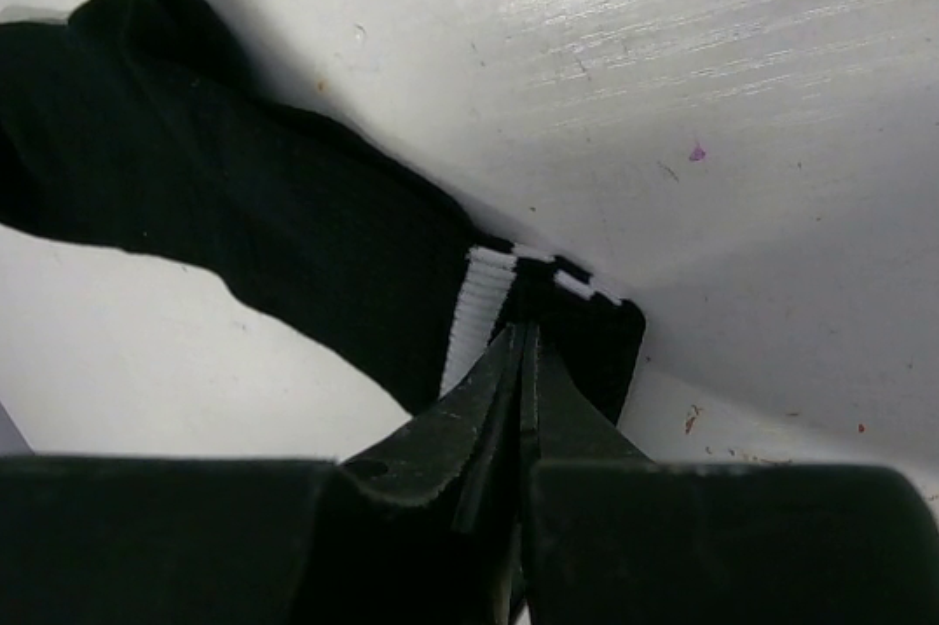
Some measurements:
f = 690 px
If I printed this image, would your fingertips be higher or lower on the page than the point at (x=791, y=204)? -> lower
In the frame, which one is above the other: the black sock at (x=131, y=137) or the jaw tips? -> the black sock at (x=131, y=137)
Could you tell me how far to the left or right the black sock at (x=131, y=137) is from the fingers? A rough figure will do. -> 12 centimeters left
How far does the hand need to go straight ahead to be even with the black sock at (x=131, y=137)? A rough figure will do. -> 7 centimeters
